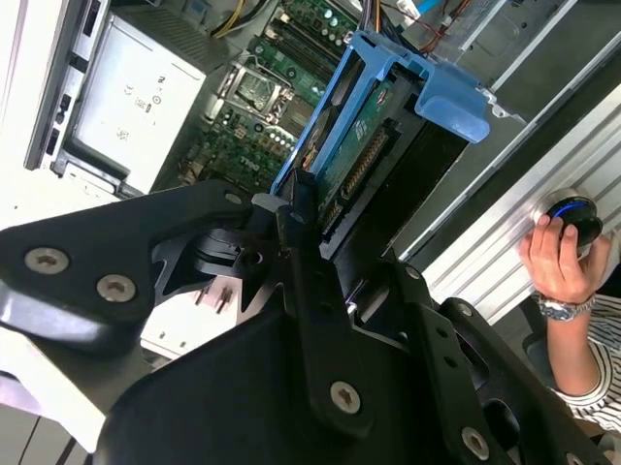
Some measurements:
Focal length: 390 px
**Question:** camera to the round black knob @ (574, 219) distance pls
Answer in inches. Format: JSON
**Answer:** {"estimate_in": 18.9}

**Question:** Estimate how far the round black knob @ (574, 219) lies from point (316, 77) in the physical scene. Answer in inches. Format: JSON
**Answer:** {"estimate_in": 14.4}

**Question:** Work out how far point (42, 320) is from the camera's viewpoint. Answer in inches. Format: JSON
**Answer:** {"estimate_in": 2.4}

